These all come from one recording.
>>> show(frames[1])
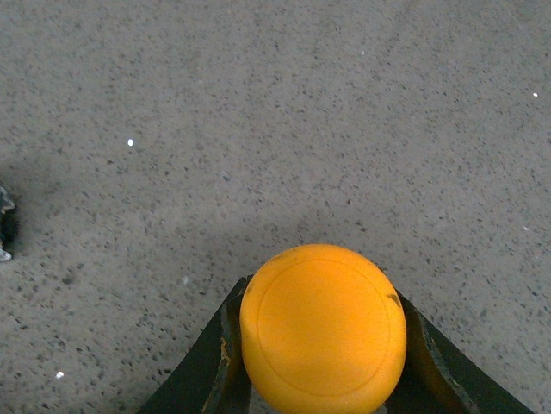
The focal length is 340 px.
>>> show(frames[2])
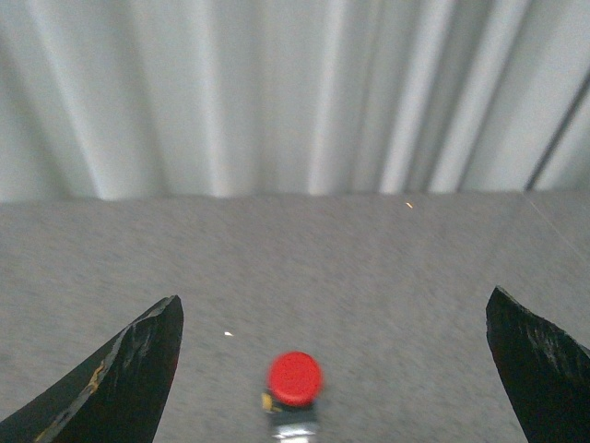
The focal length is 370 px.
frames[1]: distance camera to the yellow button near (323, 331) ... 7.2 centimeters.
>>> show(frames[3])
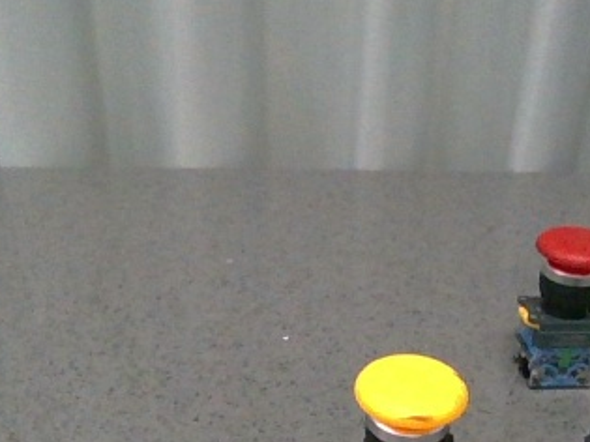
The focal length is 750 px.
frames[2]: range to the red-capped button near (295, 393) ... 24.6 centimeters.
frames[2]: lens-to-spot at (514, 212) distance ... 55.7 centimeters.
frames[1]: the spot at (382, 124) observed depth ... 22.9 centimeters.
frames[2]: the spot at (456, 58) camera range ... 46.1 centimeters.
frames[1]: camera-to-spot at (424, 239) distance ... 19.1 centimeters.
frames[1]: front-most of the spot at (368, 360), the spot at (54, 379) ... The spot at (368, 360).
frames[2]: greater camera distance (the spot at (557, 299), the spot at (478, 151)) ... The spot at (478, 151).
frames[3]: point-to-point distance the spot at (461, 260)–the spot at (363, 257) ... 6.7 centimeters.
